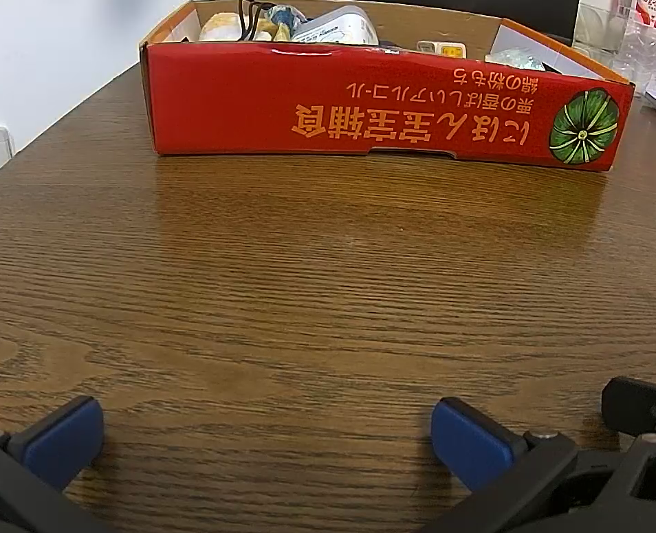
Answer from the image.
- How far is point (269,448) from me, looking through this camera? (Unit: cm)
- Around 14.8 cm
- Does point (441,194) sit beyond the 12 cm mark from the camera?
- Yes
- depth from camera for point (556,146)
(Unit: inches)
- Around 12.7 in
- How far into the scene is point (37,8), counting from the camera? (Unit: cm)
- Around 62.2 cm
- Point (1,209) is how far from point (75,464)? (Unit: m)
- Around 0.197 m
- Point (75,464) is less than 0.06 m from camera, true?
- No
